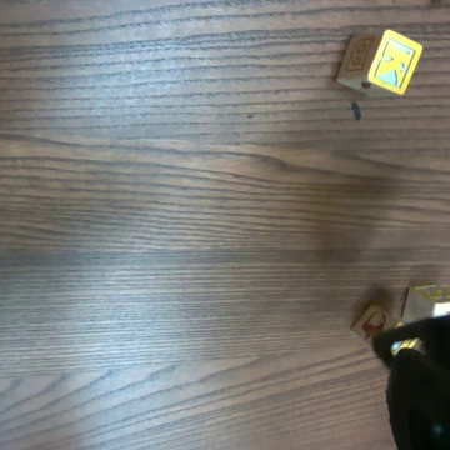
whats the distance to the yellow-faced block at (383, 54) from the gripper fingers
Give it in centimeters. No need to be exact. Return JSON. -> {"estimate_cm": 23}
